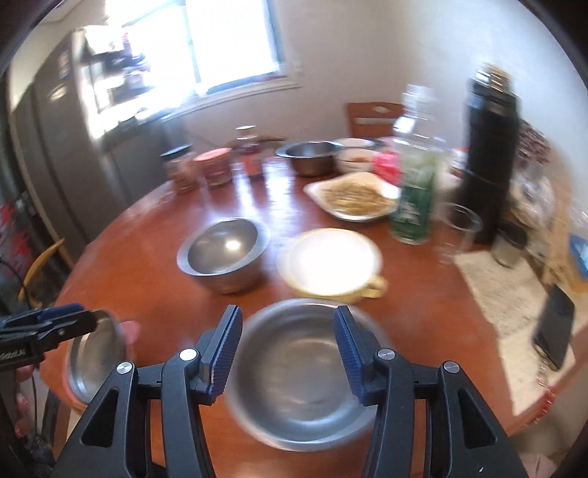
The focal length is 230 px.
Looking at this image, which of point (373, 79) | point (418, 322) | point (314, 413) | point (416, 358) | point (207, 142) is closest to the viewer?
point (314, 413)

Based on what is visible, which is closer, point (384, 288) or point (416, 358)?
point (416, 358)

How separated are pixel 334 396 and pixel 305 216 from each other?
320 millimetres

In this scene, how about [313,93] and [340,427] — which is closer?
[340,427]

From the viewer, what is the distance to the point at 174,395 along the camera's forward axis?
0.053m

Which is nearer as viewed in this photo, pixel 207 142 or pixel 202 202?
pixel 202 202

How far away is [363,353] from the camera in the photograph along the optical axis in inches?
3.09

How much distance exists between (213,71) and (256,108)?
1.391 ft

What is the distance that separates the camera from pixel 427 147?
0.225 meters

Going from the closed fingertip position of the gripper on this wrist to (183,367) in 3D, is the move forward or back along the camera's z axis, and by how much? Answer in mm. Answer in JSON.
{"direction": "back", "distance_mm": 63}

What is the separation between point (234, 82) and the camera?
3.635 ft

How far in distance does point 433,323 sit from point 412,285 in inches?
2.47

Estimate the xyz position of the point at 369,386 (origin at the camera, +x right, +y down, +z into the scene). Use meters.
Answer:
(0.028, 0.047, 0.066)

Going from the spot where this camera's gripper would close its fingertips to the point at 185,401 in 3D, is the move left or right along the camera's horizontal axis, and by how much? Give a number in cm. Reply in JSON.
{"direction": "left", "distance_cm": 3.2}

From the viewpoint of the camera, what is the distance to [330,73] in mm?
1032

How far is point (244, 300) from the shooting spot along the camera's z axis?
293mm

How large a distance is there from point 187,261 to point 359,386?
0.861ft

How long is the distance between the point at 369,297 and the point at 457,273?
14.6 centimetres

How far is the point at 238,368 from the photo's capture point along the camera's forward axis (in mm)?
187

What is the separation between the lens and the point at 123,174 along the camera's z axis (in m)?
0.862

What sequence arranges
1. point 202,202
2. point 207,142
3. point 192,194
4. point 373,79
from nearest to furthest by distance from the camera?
point 202,202 < point 192,194 < point 373,79 < point 207,142

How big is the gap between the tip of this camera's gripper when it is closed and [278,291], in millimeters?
169

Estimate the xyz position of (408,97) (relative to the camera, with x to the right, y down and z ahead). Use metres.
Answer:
(0.152, -0.197, 0.212)

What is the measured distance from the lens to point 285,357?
8.67 inches

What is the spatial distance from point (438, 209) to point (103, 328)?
0.512 meters

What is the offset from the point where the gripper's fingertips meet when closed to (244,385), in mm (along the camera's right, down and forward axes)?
(-43, 87, 50)

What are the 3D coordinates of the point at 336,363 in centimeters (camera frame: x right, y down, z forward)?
(4.7, 11.4, 20.8)
